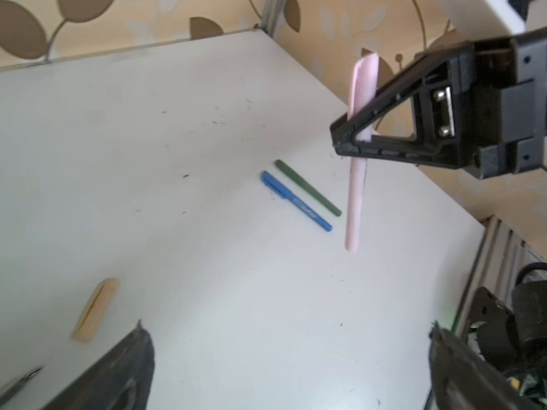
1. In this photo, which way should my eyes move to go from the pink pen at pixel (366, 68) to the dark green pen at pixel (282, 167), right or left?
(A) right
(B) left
B
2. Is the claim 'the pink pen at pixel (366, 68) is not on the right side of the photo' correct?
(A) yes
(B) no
B
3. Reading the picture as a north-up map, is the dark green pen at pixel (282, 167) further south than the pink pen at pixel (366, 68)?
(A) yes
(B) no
A
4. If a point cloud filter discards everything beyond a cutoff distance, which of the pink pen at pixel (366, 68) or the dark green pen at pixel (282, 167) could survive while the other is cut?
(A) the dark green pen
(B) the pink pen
B
